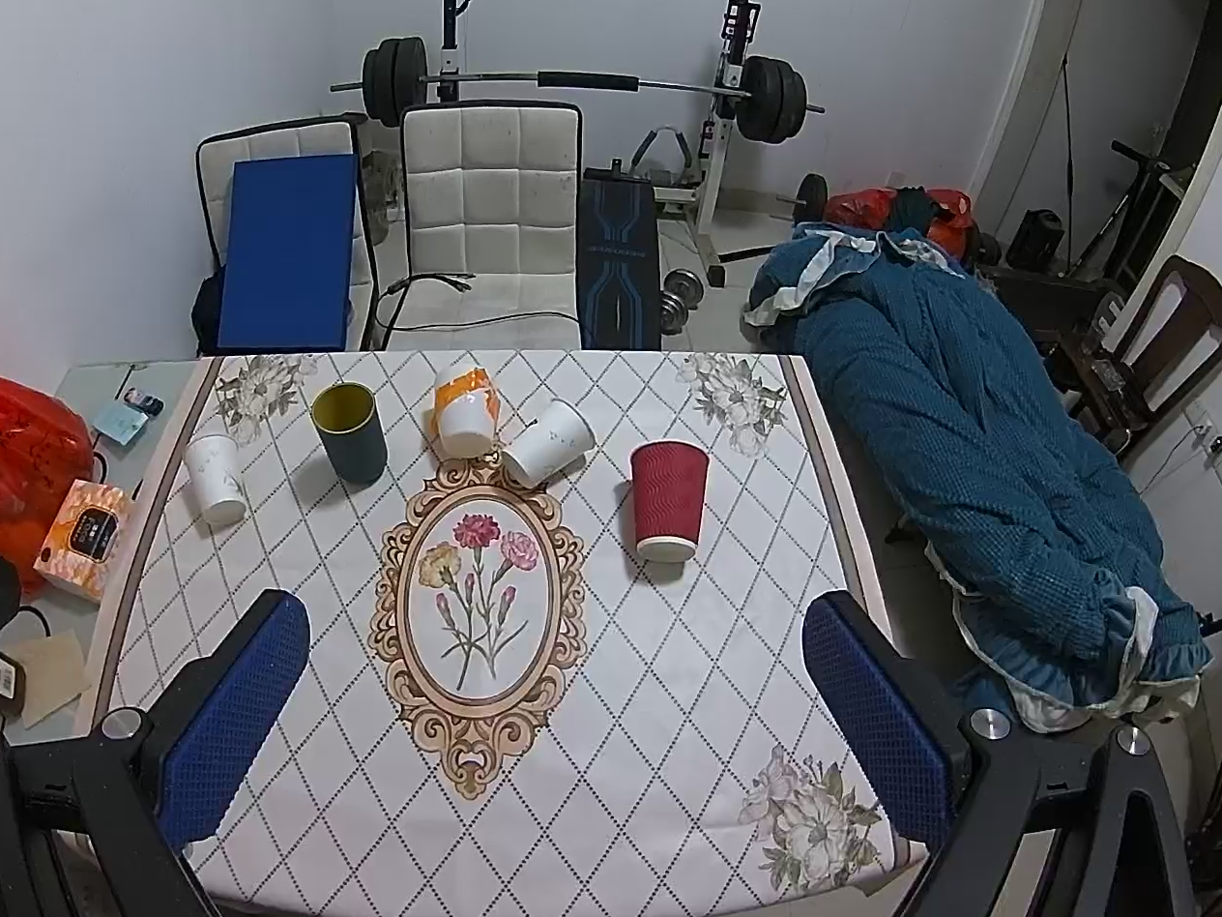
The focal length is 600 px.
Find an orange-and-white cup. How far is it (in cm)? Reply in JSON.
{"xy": [465, 393], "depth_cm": 66.2}
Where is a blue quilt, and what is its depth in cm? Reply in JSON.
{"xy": [1030, 511], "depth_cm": 98.1}
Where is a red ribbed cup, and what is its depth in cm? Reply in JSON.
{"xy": [669, 471], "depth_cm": 59.9}
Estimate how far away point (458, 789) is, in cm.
45.6
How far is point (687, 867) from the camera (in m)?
0.41
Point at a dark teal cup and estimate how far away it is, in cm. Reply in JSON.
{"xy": [347, 424], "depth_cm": 63.5}
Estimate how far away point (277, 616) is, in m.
0.10
